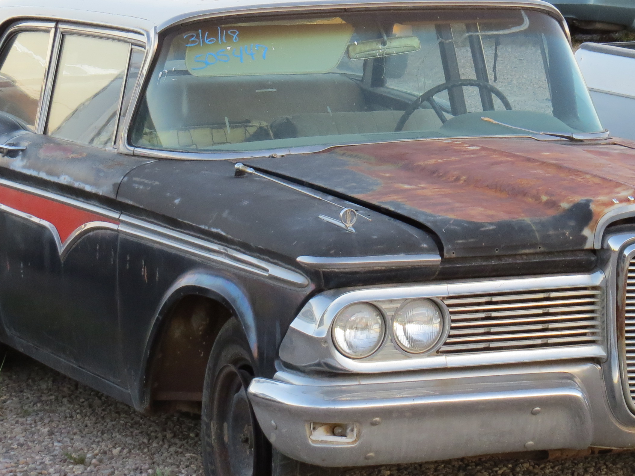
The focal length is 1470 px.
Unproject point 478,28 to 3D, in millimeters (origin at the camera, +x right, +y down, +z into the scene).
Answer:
(560, -729, 5066)

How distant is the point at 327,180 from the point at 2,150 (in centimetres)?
154

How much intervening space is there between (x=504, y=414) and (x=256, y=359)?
0.67 metres

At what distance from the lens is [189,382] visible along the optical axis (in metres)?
4.53

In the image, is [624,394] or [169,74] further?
[169,74]

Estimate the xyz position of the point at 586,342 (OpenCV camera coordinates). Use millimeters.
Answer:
(706, 274, 3837)

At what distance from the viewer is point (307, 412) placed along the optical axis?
3.67 metres

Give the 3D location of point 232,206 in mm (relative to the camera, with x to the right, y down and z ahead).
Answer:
(-233, -87, 4044)

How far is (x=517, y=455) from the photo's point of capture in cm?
457

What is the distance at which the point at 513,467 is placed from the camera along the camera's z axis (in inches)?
187

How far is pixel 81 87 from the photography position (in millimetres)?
5114

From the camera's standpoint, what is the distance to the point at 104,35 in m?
5.03

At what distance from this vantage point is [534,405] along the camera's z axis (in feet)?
12.3

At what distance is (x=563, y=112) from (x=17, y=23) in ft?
6.90

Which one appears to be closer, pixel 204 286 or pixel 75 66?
pixel 204 286

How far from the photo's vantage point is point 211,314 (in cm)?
446

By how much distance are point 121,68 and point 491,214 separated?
1.61m

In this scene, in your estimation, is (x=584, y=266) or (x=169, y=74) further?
(x=169, y=74)

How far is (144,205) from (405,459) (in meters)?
1.15

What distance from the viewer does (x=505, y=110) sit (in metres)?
5.03

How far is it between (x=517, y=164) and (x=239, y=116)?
3.11 feet
